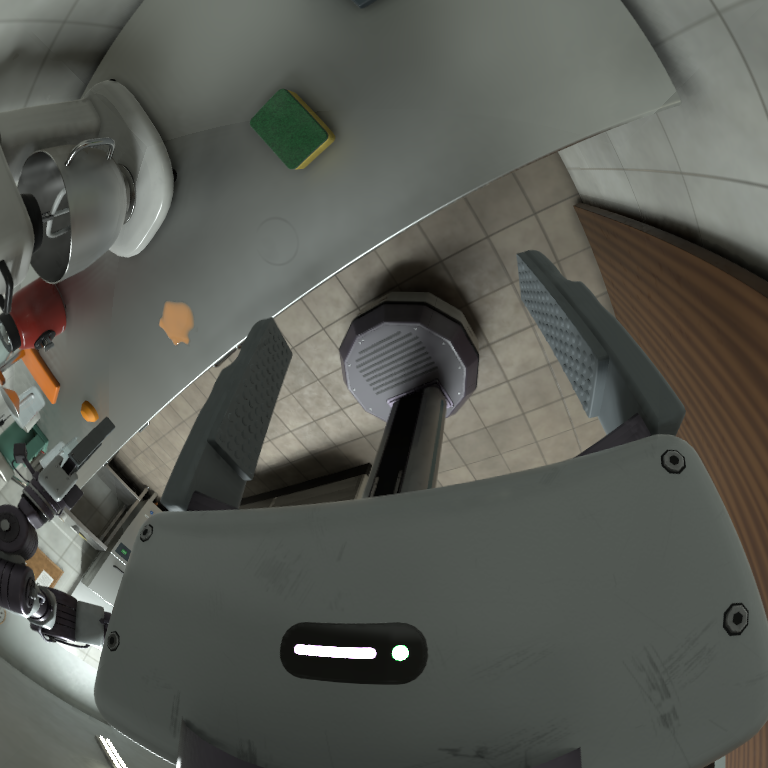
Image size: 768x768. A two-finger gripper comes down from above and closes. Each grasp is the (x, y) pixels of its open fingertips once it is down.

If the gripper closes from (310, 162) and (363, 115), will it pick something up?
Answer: No

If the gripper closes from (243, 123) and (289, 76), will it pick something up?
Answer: No

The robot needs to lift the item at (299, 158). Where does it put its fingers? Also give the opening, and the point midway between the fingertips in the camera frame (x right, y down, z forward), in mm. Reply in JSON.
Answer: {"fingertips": [[294, 174], [332, 116]], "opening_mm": 88, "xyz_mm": [-87, -292, 355]}

